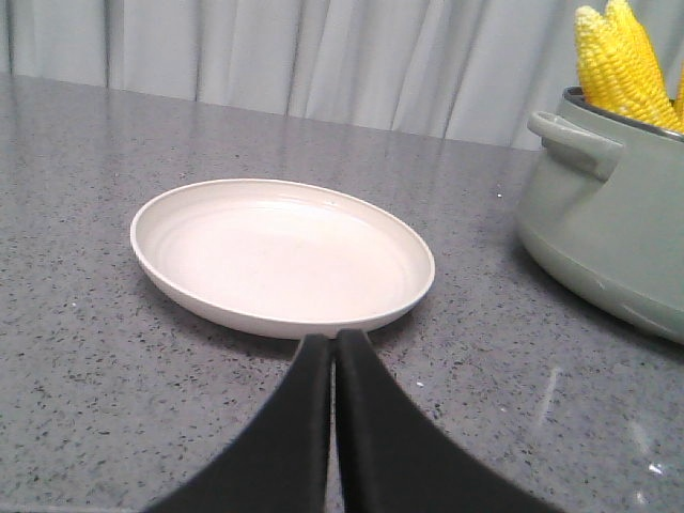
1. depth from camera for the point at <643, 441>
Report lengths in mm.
Approximately 271 mm.
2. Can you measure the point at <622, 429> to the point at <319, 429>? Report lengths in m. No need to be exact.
Approximately 0.26 m.
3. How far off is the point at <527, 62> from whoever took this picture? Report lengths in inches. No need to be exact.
Approximately 30 in.
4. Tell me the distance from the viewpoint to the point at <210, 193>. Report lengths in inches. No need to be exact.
Approximately 16 in.
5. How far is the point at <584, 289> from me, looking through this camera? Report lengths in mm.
Approximately 366 mm.
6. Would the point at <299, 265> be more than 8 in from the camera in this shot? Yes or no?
Yes.
